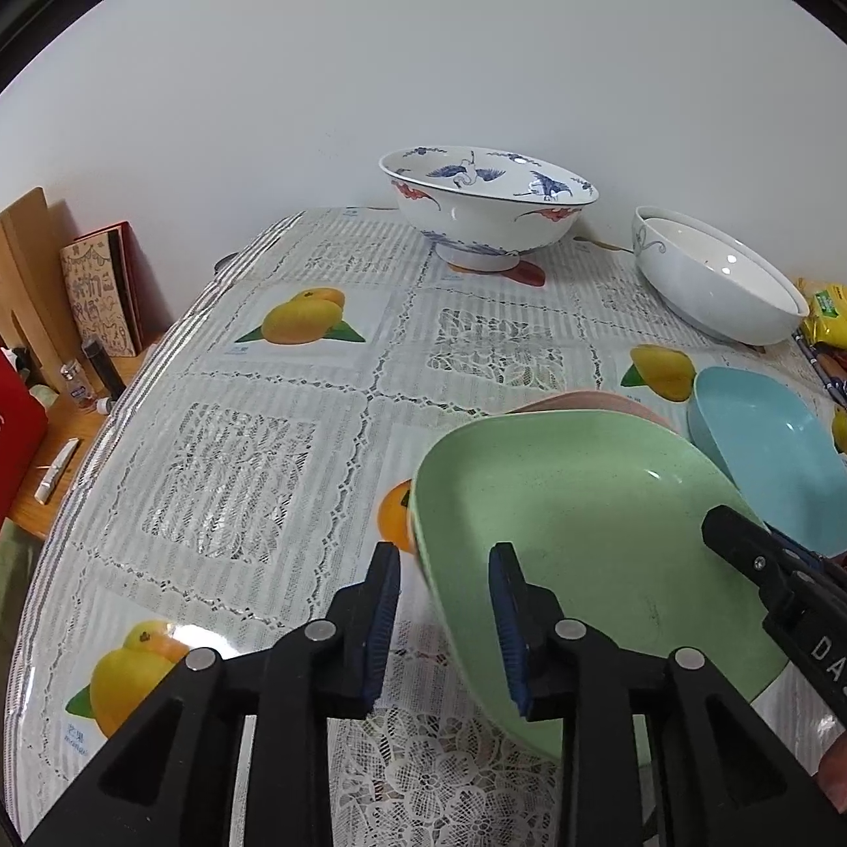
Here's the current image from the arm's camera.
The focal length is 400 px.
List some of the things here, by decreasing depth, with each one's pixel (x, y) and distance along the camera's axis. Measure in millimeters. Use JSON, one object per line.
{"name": "white bowl", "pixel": [715, 283], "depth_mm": 231}
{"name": "white bowl", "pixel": [482, 209], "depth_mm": 225}

